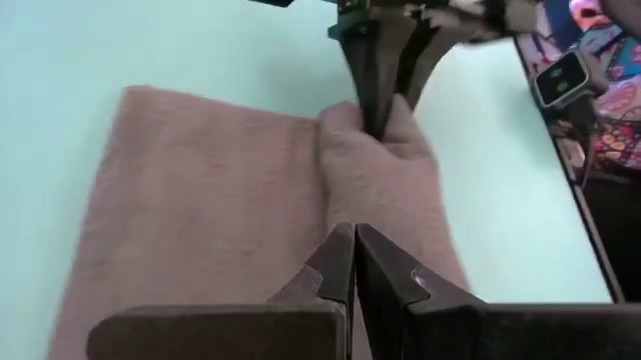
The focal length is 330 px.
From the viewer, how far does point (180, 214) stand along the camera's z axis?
0.174 meters

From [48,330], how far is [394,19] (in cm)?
22.7

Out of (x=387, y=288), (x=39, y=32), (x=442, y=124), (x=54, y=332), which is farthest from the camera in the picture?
(x=442, y=124)

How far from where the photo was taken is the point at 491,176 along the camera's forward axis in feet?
0.870

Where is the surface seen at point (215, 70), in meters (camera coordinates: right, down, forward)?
(-0.077, -0.081, 0.232)

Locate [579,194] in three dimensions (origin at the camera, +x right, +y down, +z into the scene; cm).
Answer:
(22.8, 1.0, 28.5)

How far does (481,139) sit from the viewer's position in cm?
28.4

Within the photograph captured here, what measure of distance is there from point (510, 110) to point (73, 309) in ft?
1.196

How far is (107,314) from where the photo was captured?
0.142 m

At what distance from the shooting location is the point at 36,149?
0.168 m

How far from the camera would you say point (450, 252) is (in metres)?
0.166

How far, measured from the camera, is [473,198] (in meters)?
0.247

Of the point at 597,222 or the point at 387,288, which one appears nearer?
the point at 387,288

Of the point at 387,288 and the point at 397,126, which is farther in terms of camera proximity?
the point at 397,126

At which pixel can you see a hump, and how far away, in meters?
(385, 150), 0.193 meters

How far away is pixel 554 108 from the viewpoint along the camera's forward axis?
1.023 ft

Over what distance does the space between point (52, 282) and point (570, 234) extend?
34.3 cm

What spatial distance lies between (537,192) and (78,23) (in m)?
0.368
